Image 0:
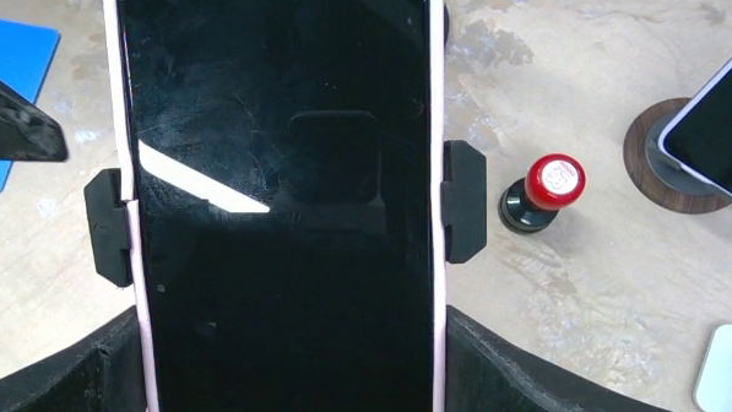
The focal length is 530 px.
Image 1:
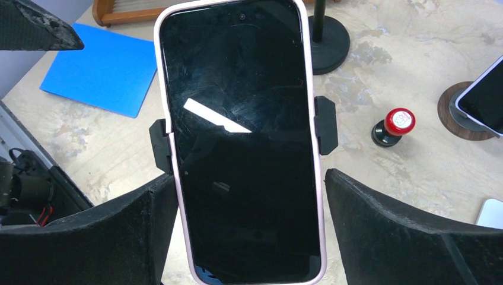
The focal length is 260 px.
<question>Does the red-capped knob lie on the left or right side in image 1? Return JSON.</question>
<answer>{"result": "right"}</answer>
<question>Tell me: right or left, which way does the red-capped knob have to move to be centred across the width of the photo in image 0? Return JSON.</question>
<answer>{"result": "left"}</answer>
